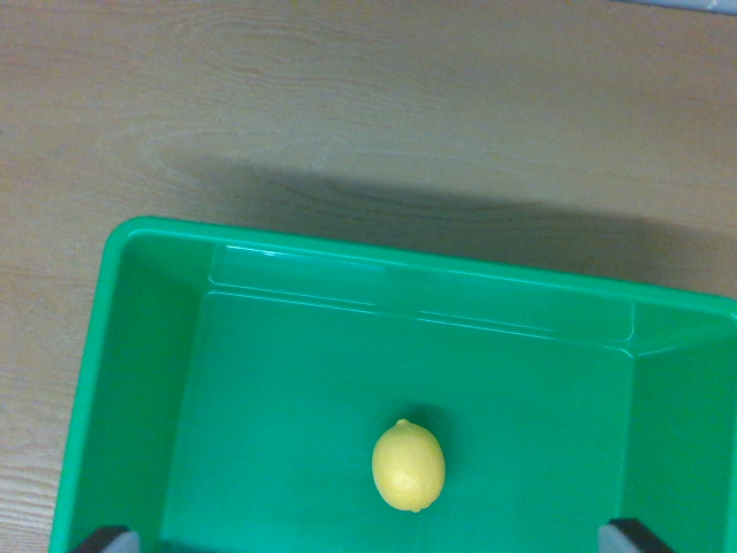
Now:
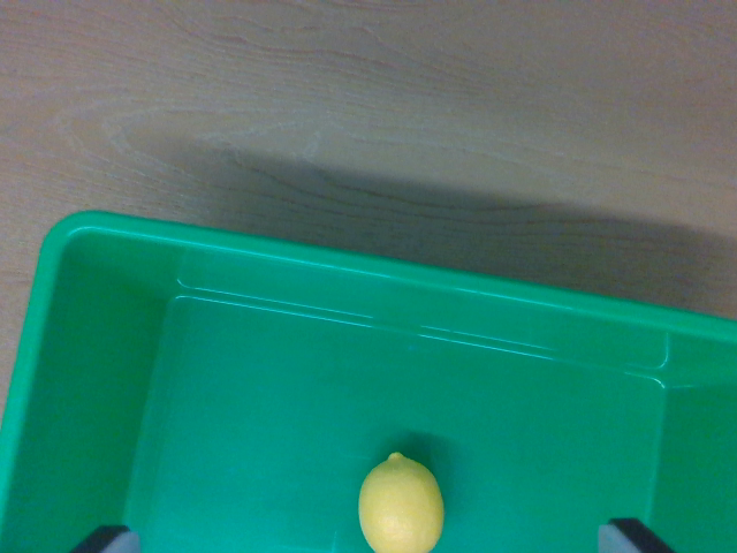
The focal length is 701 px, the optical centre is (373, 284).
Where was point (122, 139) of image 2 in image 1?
[156, 159]
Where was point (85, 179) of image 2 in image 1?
[125, 194]
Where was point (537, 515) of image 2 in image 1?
[526, 472]
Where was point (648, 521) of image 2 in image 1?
[623, 474]
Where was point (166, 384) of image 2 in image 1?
[201, 368]
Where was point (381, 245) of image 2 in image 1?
[384, 243]
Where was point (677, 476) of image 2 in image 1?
[645, 432]
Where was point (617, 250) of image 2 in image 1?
[588, 241]
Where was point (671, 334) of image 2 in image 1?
[628, 304]
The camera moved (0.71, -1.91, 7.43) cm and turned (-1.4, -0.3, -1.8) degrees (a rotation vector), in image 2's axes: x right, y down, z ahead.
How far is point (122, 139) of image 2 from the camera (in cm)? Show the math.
Same point in image 1: (156, 159)
Lens distortion: small
With the camera's turn undone = (156, 159) rotated by (1.4, 0.3, 1.8) degrees = (163, 135)
Disparity in x = 163 - 122 = 41 px
Pixels from centre = 163 - 373 = -210 px
Depth = (focal length * move right - pixels from centre * move ahead) / disparity = (701 * 0.71 - (-210) * 7.43) / 41 = (497.71 - (-1560.3)) / 41 = 2058.01 / 41 = 50.2 cm
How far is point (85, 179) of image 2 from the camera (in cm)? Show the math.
Same point in image 1: (125, 194)
Lens distortion: small
With the camera's turn undone = (125, 194) rotated by (1.4, 0.3, 1.8) degrees = (131, 169)
Disparity in x = 131 - 85 = 46 px
Pixels from centre = 131 - 373 = -242 px
Depth = (focal length * move right - pixels from centre * move ahead) / disparity = (701 * 0.71 - (-242) * 7.43) / 46 = (497.71 - (-1798.06)) / 46 = 2295.77 / 46 = 49.9 cm
